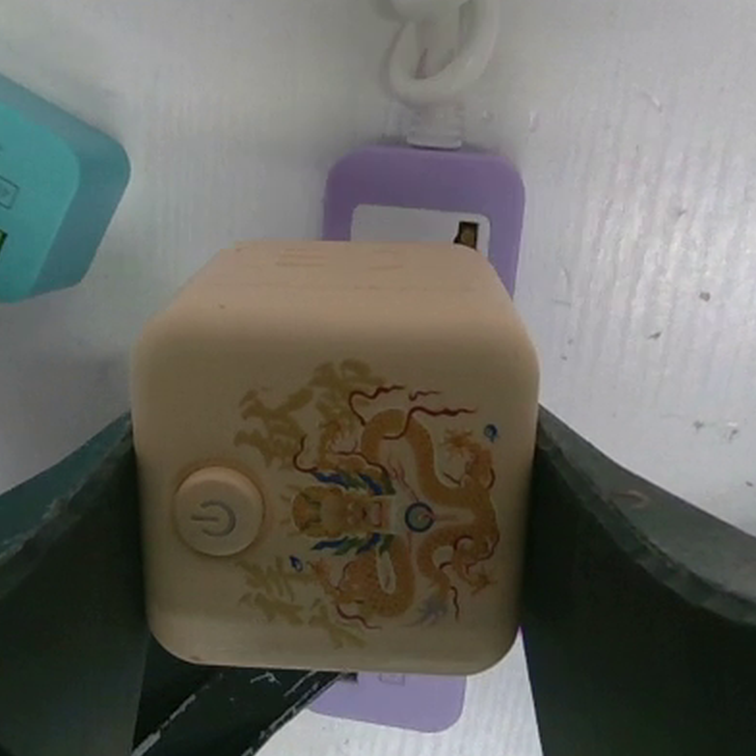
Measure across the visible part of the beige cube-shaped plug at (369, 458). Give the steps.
Actual size: about 5.5 cm
Opposite edges: (137, 458), (533, 458)
Size in the image = 533 - 137 = 396 px
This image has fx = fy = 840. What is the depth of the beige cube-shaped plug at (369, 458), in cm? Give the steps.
Distance = focal length * actual size / size in the image = 840 * 5.5 / 396 = 11.7 cm
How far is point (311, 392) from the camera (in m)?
0.114
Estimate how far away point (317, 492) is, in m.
0.117
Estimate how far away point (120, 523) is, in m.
0.113
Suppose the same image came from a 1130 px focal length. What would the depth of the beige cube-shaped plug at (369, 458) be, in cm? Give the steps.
Distance = focal length * actual size / size in the image = 1130 * 5.5 / 396 = 15.7 cm
